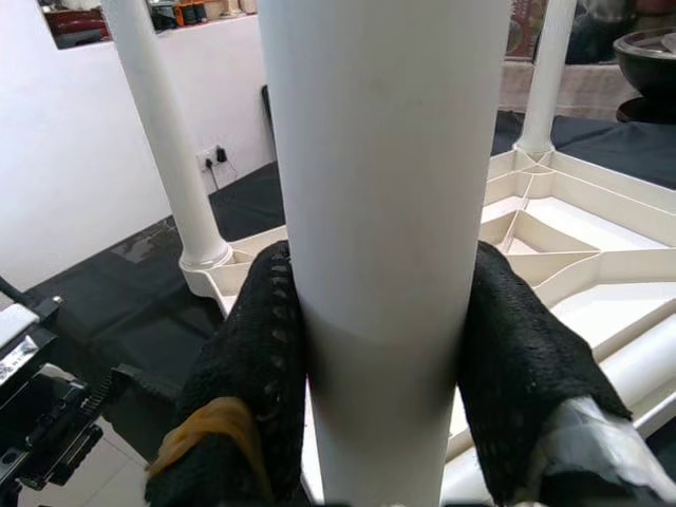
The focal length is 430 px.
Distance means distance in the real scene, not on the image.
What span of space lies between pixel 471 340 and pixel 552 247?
1.170 feet

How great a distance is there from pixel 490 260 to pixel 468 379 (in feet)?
0.07

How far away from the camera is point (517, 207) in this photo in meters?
0.47

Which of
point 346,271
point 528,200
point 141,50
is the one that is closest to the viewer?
point 346,271

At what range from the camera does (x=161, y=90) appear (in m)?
0.34

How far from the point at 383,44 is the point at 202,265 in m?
0.37

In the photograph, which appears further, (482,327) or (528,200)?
(528,200)

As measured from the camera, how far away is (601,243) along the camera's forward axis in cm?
39.0

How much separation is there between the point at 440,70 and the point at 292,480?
0.200 ft

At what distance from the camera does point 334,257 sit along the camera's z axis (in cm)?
6.3

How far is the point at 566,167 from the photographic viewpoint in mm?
503

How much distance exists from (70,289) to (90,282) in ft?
0.07

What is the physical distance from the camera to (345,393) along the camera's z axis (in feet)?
0.25

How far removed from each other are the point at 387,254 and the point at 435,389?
0.101 ft

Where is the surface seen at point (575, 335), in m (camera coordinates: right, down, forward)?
(0.035, 0.013, 0.062)

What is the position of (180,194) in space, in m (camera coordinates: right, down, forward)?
(-0.137, -0.046, 0.368)

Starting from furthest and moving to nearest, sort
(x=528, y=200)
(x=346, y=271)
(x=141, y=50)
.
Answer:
(x=528, y=200) > (x=141, y=50) > (x=346, y=271)

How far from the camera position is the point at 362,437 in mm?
81

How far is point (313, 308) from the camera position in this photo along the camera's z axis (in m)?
0.07

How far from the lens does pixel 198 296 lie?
16.54 inches

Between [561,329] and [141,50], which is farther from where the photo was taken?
[141,50]

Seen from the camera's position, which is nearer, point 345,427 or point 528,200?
point 345,427

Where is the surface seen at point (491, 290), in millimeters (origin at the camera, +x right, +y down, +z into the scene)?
(26, 7, 71)
